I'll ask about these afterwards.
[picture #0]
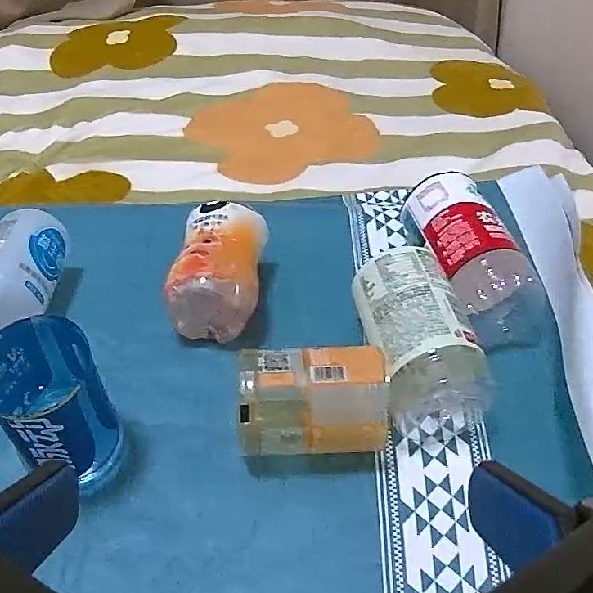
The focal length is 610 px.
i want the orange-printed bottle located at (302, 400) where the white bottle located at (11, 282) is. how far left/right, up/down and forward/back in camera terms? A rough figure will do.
18 cm left, then 6 cm up, then 6 cm forward
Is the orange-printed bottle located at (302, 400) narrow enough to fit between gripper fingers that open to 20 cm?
Yep
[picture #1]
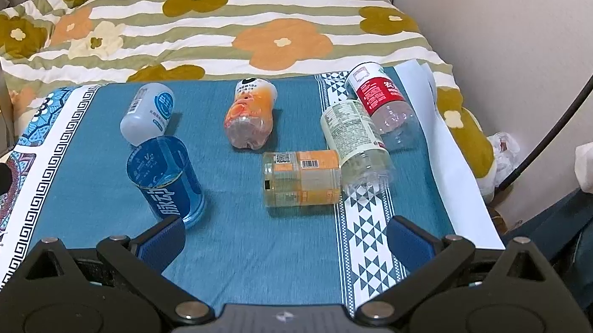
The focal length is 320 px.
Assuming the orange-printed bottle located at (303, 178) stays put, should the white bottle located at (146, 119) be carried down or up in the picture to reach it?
Down
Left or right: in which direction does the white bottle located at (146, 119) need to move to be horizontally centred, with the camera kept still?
Right
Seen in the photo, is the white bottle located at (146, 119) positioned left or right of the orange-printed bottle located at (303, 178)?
Left
